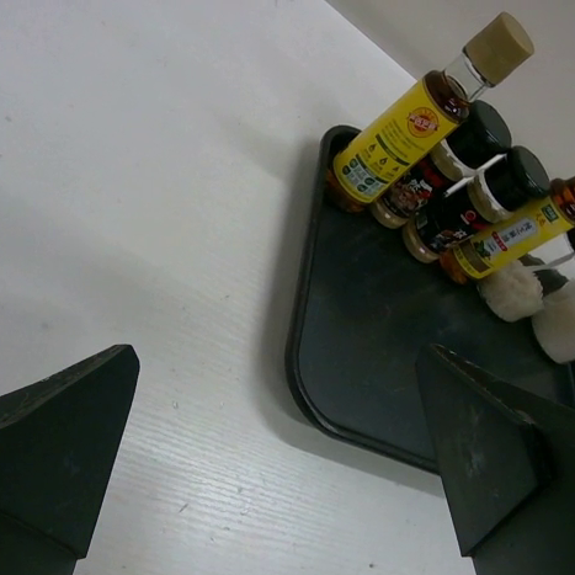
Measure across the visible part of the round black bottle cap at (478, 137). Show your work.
True size ≈ 3.9 cm
Opposite edges: (458, 158), (500, 116)
Size in the image = √((500 − 458)² + (158 − 116)²) = 59 px
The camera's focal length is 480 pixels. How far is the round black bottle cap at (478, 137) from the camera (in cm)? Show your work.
Distance from the camera = focal length × true size / size in the image = 480 × 3.9 / 59 = 31.7 cm
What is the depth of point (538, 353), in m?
0.44
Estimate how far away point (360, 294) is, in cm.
33.2
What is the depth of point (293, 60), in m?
0.40
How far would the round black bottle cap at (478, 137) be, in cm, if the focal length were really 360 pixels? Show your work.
Distance from the camera = focal length × true size / size in the image = 360 × 3.9 / 59 = 23.8 cm
